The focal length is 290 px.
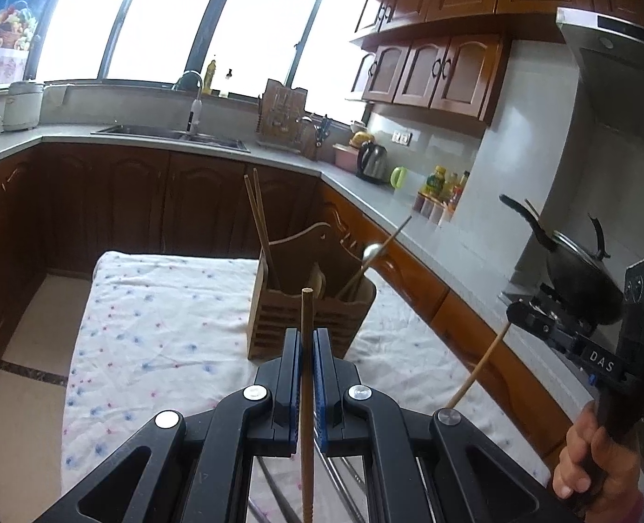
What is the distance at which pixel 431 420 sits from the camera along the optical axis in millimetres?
69

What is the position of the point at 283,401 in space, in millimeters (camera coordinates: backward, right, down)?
(-78, -11, 40)

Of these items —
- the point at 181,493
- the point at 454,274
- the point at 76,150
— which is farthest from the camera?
the point at 76,150

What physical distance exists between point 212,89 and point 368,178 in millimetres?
1068

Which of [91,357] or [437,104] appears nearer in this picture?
[91,357]

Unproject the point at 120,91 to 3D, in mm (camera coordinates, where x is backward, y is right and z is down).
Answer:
(-1232, -1177, -1028)

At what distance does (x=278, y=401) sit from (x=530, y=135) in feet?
3.52

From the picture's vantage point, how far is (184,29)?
1236mm

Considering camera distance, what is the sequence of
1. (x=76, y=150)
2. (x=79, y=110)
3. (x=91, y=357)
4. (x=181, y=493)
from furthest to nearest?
1. (x=79, y=110)
2. (x=76, y=150)
3. (x=91, y=357)
4. (x=181, y=493)

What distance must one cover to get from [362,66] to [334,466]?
2.06 m

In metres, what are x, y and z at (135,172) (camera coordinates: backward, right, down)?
(-1.032, -0.785, -0.385)

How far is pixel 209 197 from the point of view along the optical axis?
3.810ft

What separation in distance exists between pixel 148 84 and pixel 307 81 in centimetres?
99.8

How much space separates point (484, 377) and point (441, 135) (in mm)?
1329

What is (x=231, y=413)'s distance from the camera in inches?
2.69

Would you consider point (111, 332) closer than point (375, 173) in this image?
Yes

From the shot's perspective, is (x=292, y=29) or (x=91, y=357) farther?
(x=292, y=29)

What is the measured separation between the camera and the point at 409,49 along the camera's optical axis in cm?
128.5

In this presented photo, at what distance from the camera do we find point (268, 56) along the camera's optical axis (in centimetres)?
143.1

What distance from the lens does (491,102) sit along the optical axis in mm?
869

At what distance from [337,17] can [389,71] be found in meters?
0.53

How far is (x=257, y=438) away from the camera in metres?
0.07

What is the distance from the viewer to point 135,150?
0.99 metres
